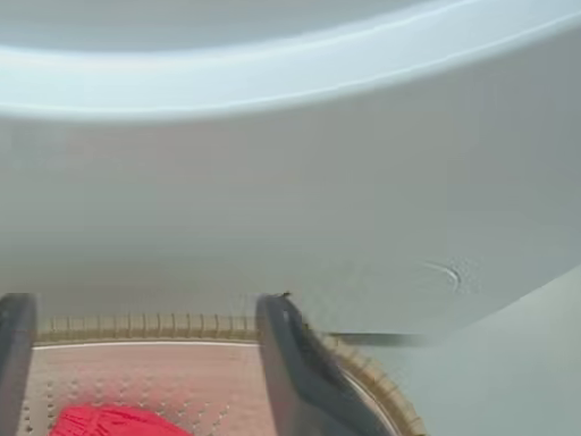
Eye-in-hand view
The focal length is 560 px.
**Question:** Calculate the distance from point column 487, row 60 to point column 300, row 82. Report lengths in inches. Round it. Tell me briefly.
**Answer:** Best guess: 2 inches.

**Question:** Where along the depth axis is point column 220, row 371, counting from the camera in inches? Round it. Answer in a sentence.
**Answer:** I'd say 10 inches.

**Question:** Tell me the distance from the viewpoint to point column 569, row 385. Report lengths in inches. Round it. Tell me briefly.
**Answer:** Looks like 18 inches.

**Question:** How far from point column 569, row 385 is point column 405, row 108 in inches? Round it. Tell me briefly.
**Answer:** Roughly 14 inches.

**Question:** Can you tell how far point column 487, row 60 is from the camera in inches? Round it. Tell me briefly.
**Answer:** Somewhere near 7 inches.

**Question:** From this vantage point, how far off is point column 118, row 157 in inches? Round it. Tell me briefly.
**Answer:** Approximately 7 inches.

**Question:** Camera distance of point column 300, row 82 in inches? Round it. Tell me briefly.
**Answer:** About 7 inches.

